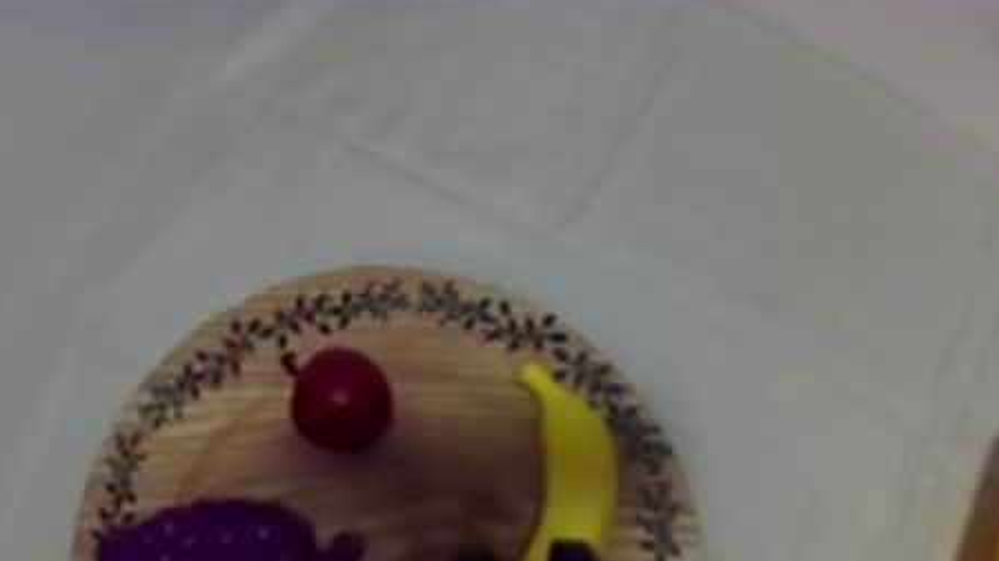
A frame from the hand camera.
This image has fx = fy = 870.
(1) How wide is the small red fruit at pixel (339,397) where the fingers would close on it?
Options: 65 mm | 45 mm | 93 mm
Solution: 45 mm
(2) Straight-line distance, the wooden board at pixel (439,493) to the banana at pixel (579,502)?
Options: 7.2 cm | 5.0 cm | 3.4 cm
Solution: 7.2 cm
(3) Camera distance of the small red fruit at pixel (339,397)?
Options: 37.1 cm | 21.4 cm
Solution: 37.1 cm
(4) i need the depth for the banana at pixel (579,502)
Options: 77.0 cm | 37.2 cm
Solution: 37.2 cm
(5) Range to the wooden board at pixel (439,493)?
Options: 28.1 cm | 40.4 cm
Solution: 40.4 cm
